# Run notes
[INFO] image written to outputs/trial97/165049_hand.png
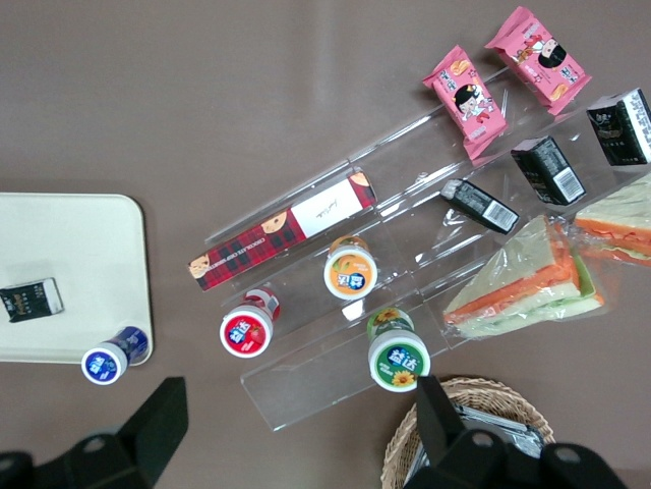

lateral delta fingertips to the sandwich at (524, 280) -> 17.8cm right.
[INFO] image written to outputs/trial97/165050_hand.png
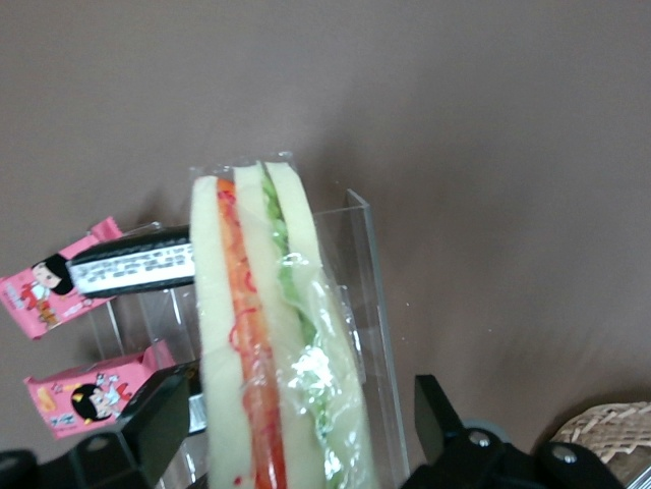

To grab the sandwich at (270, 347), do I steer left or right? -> Left.
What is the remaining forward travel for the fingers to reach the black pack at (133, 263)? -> About 5.7cm.
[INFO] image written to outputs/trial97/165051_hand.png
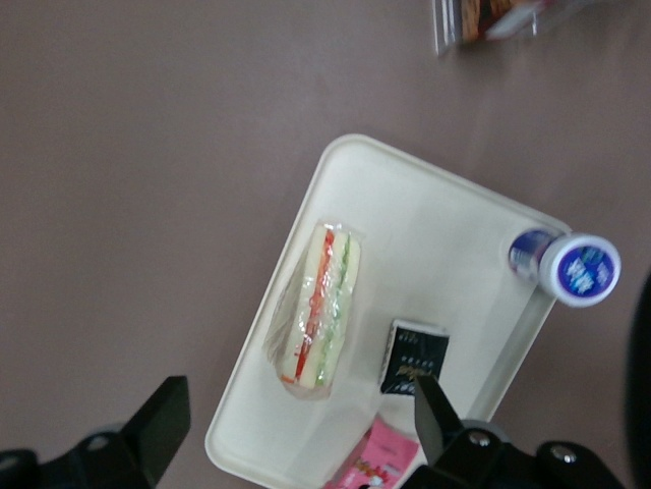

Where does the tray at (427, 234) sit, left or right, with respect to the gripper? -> Right.
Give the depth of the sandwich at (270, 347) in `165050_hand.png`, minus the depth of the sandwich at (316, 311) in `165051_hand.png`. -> -19.6cm.
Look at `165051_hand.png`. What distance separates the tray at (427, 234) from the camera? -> About 38.3cm.
